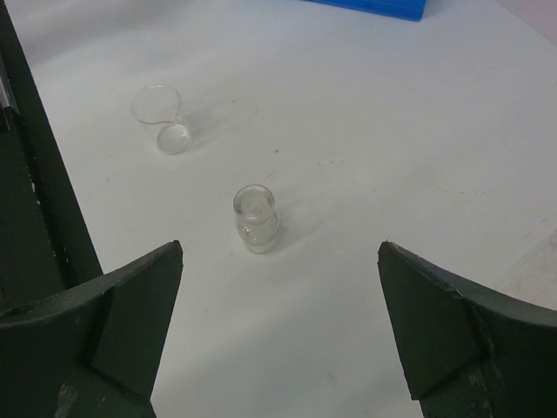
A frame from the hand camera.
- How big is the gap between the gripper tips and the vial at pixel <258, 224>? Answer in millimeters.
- about 171 millimeters
